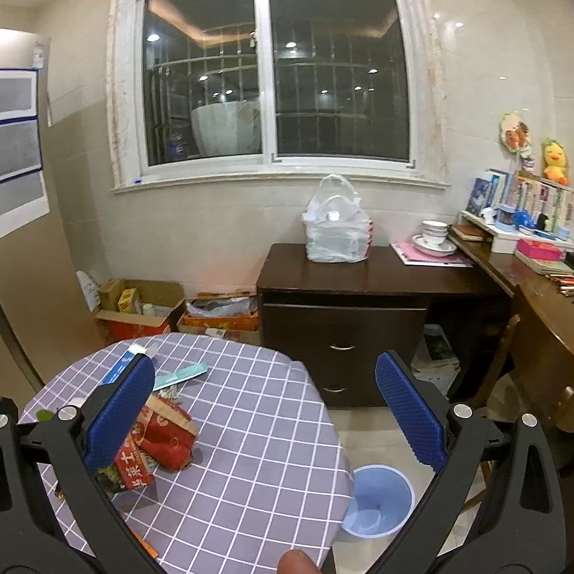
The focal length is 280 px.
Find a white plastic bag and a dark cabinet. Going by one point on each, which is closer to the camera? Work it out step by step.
White plastic bag: pixel (338, 224), depth ≈ 92.6 cm
Dark cabinet: pixel (354, 314), depth ≈ 83.3 cm
Compare the depths: 83.3 < 92.6
Answer: dark cabinet
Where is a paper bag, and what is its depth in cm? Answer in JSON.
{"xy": [163, 437], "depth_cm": 30.0}
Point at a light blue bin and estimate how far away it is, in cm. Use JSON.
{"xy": [376, 500], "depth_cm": 64.7}
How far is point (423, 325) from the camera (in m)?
0.807
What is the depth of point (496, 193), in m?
0.802
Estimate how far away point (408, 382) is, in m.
0.082
